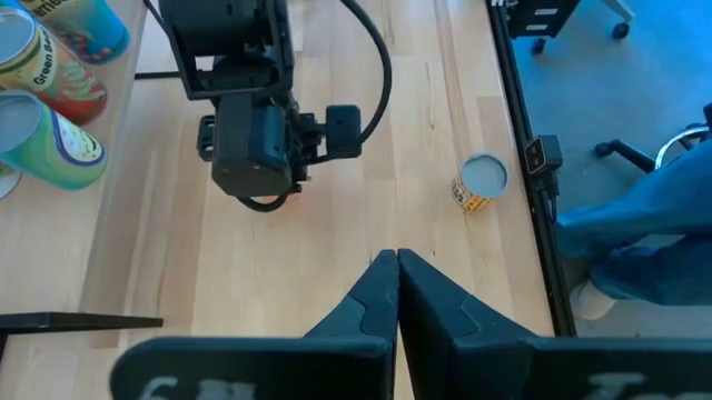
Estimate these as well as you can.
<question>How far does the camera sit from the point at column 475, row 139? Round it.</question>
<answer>about 0.57 meters</answer>
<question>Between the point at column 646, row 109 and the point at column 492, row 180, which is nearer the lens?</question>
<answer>the point at column 492, row 180</answer>
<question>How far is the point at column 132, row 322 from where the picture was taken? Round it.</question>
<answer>about 0.42 meters</answer>
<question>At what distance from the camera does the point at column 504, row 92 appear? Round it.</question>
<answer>about 0.60 meters</answer>
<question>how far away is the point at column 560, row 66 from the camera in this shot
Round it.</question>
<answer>about 1.69 meters</answer>
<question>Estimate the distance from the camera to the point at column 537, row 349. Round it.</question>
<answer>about 0.04 meters</answer>
